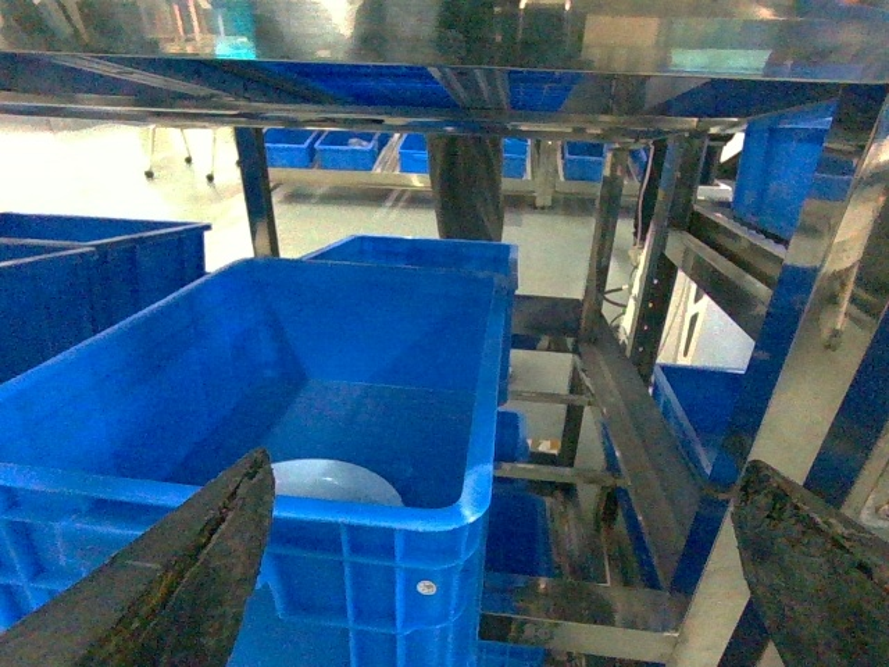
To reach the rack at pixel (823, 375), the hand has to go right.
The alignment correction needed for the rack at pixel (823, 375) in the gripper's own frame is 180 mm to the right and 86 mm down.
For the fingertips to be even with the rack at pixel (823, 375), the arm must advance 167 mm.
